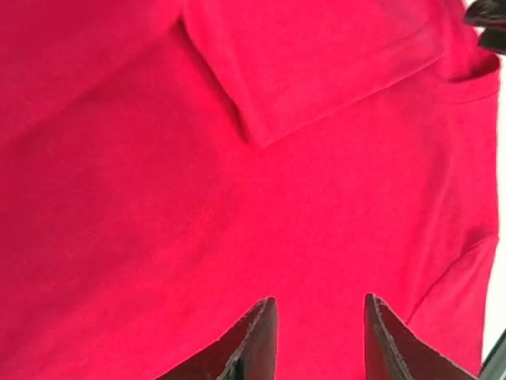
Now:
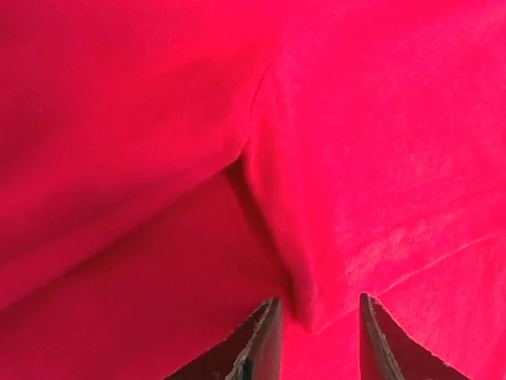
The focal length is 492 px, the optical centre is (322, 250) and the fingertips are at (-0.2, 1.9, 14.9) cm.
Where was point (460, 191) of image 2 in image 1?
[362, 47]
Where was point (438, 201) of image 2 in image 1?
[345, 55]
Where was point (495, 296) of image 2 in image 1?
[414, 138]
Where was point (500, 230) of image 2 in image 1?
[404, 78]
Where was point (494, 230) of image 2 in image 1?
[399, 77]
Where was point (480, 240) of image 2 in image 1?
[388, 85]
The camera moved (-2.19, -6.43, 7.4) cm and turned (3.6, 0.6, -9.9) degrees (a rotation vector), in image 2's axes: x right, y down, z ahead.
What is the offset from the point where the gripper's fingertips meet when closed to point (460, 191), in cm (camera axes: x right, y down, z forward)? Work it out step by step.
Same point in image 1: (362, 47)
Lens distortion: small
With the camera's turn undone = (362, 47) rotated by (-3.6, -0.6, 9.9) degrees = (387, 91)
Parallax in y = 91 − 191 = -100 px
Pixels from centre = 91 − 250 = -159 px
Depth = (focal length × move down − pixels from centre × move ahead) / parallax = (492 × (-6.43) − (-159) × 7.4) / (-100) = (-3163.56 − (-1176.6)) / (-100) = -1986.96 / (-100) = 19.9 cm
Right of the camera = (x − centre x) × depth / focal length = (460 − 322) × 19.9 / 492 = 5.6 cm
Down from the camera = (y − centre y) × depth / focal length = (191 − 250) × 19.9 / 492 = -2.4 cm
From the fingertips = (right, down, depth) − fingertips = (5.6, -2.4, 19.9) − (-0.2, 1.9, 14.9) = (5.8, -4.3, 5.0) cm
Is that point where the fingertips would close? no
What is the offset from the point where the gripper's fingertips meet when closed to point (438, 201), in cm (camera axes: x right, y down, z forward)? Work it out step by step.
Same point in image 1: (345, 55)
Lens distortion: small
With the camera's turn undone = (345, 55) rotated by (-3.6, -0.6, 9.9) degrees = (369, 96)
Parallax in y = 96 − 201 = -105 px
Pixels from centre = 96 − 250 = -154 px
Depth = (focal length × move down − pixels from centre × move ahead) / parallax = (492 × (-6.43) − (-154) × 7.4) / (-105) = (-3163.56 − (-1139.6)) / (-105) = -2023.96 / (-105) = 19.3 cm
Right of the camera = (x − centre x) × depth / focal length = (438 − 322) × 19.3 / 492 = 4.6 cm
Down from the camera = (y − centre y) × depth / focal length = (201 − 250) × 19.3 / 492 = -1.9 cm
From the fingertips = (right, down, depth) − fingertips = (4.6, -1.9, 19.3) − (-0.2, 1.9, 14.9) = (4.8, -3.8, 4.4) cm
Is that point where the fingertips would close? no
